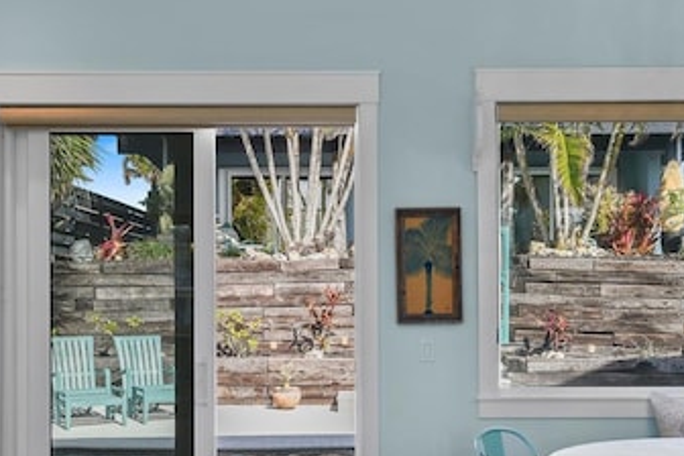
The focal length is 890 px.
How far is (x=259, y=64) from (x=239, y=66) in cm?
9

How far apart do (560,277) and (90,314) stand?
227cm

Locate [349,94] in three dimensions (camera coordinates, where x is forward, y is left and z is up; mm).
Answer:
(4122, -39, 605)

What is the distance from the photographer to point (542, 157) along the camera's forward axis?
4271 millimetres

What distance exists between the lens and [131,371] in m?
4.27

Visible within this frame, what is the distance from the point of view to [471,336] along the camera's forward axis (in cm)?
403

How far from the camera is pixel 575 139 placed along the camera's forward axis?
4.25 m

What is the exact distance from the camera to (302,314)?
25.0ft

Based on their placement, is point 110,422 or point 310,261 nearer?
point 110,422

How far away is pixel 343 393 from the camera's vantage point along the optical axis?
7391 millimetres

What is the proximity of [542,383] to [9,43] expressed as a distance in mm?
2937

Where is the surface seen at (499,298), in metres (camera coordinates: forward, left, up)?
(4.17, -0.75, -0.33)

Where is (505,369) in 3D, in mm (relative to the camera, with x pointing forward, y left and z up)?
(4199, -793, -684)

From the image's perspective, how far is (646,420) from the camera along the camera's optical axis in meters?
3.94

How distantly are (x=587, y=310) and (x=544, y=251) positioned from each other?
36 cm

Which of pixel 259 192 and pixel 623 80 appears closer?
pixel 623 80

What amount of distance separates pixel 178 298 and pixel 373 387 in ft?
3.37

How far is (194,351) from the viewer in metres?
4.24

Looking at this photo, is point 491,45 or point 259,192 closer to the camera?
point 491,45

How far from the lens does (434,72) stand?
412 cm

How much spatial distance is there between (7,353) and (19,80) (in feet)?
4.13
